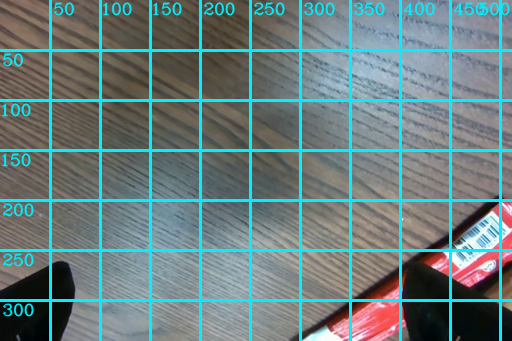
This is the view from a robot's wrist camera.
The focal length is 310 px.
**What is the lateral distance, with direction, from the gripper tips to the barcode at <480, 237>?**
Right by 13.7 cm

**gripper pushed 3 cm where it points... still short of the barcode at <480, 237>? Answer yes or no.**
Yes

